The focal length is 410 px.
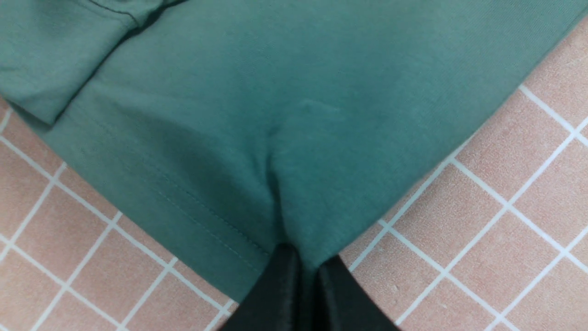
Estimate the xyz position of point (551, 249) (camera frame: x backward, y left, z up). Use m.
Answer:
(-0.221, -0.136, -0.042)

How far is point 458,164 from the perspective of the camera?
8.51 inches

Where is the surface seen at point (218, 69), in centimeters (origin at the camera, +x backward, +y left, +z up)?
(-19.3, 3.6, 4.7)

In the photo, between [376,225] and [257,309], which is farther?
[376,225]

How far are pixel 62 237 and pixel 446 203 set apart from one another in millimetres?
214

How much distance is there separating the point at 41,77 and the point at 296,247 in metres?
0.16

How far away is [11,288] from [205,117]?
0.17 metres

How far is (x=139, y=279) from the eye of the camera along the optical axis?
0.24 m

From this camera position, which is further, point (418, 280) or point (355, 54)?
point (418, 280)

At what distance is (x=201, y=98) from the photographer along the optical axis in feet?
0.63

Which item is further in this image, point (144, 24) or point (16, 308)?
point (16, 308)

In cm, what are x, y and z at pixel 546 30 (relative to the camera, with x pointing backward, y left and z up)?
(-19.2, -11.6, 6.5)

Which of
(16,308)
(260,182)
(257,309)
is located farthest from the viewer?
(16,308)

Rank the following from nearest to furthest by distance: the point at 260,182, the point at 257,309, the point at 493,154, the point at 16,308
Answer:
the point at 257,309, the point at 260,182, the point at 493,154, the point at 16,308

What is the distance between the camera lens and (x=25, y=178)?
234 mm

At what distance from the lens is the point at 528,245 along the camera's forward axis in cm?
22.1

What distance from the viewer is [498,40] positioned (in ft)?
0.62

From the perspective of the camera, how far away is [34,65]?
0.20 meters

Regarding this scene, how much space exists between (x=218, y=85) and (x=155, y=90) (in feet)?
0.10

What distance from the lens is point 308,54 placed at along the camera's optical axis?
18.9 centimetres

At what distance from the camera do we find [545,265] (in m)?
0.22

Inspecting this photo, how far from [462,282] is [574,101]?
10.9 centimetres

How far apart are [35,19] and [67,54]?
2.4cm
